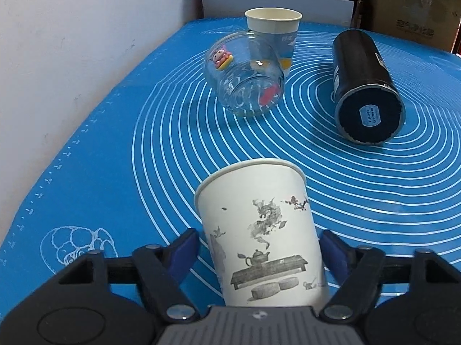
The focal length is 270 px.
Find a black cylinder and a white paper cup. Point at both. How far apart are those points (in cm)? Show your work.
Black cylinder: pixel (370, 111), depth ≈ 22.3 cm
White paper cup: pixel (252, 207), depth ≈ 11.8 cm
Difference across the image ≈ 12.4 cm
Depth difference = 22.3 - 11.8 = 10.5 cm
Total distance = √(difference across the image² + depth difference²) = √(12.4² + 10.5²) = 16.2 cm
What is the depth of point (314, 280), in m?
0.109
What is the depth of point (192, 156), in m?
0.234
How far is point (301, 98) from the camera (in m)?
0.302
